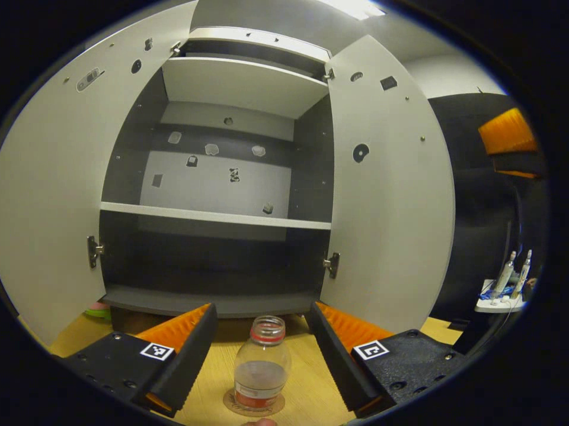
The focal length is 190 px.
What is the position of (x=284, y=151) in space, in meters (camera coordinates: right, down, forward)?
(0.003, -0.255, 0.661)

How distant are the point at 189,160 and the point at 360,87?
1.777 feet

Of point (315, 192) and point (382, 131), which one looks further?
point (315, 192)

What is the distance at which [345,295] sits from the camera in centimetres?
32.8

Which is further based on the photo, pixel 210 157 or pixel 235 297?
pixel 210 157

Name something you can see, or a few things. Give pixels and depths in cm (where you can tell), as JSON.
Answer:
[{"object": "cabinet", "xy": [219, 219], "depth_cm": 29.8}, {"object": "counter", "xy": [313, 390]}, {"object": "ceiling lamp", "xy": [355, 6]}]

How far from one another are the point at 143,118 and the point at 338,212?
1.796 ft

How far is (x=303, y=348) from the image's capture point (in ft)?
1.183

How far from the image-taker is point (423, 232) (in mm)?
210

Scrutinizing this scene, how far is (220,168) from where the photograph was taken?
574 millimetres

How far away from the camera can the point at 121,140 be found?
250mm

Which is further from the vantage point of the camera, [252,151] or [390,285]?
[252,151]

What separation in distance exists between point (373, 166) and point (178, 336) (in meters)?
0.370

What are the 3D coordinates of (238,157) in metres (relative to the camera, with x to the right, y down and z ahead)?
(-0.150, -0.213, 0.594)

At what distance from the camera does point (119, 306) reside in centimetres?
20.9

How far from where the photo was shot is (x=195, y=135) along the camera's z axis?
1.720 ft

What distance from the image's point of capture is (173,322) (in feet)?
0.293

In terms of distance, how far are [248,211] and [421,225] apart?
1.716 feet
